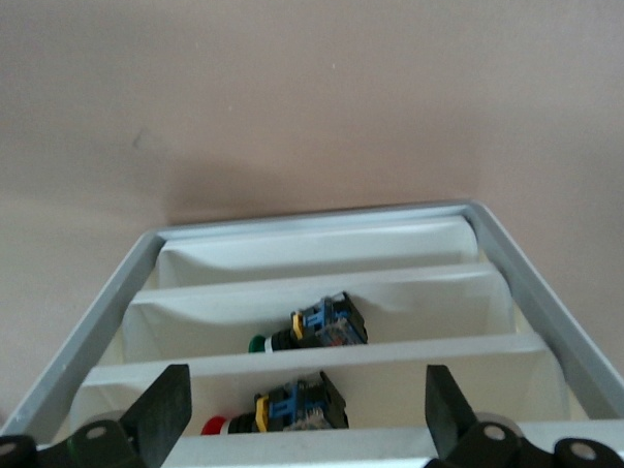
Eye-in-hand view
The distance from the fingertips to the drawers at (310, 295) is 111 mm.
